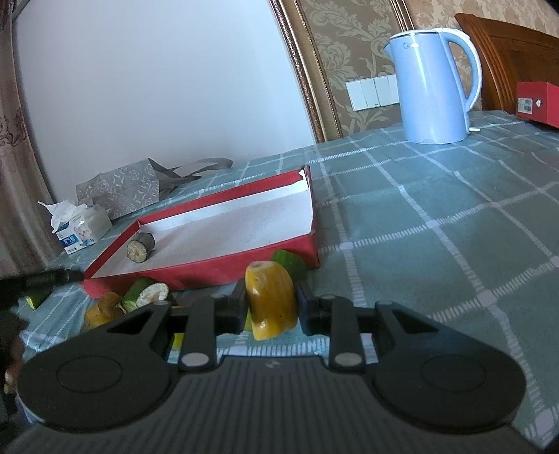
Question: Depth check: which is nearer the camera, pixel <326, 318> or pixel <331, 170>?
Answer: pixel <326, 318>

Question: Is the gap between the camera and pixel <260, 235> smaller than 62 cm? Answer yes or no.
Answer: yes

Question: What distance separates pixel <244, 15> from the camera? In cm, please.
Answer: 64

Question: Guess how far pixel <136, 38> is from the lens. In cm, please.
Answer: 66

Question: Estimate the distance between the camera and pixel <206, 293>. In cm, please.
Answer: 24

